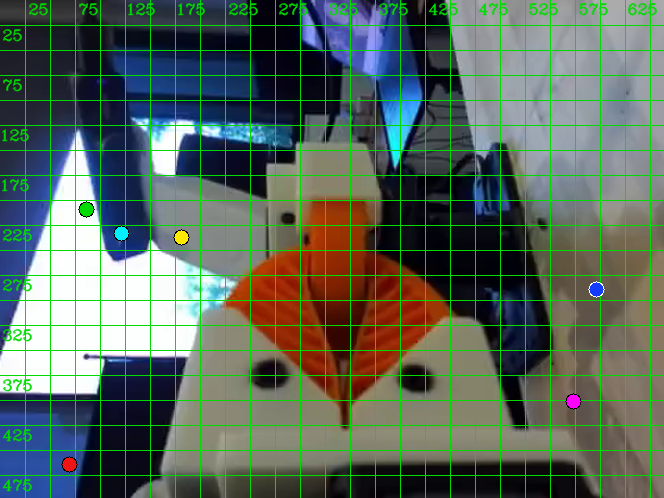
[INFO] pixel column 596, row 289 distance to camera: 30.7 centimetres
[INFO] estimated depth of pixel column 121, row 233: 32.2 centimetres
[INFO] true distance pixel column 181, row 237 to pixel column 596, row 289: 25.9 centimetres
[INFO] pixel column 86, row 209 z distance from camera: 279.3 centimetres
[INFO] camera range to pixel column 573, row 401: 33.0 centimetres
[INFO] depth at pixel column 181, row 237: 32.1 centimetres
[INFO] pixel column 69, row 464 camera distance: 210.6 centimetres
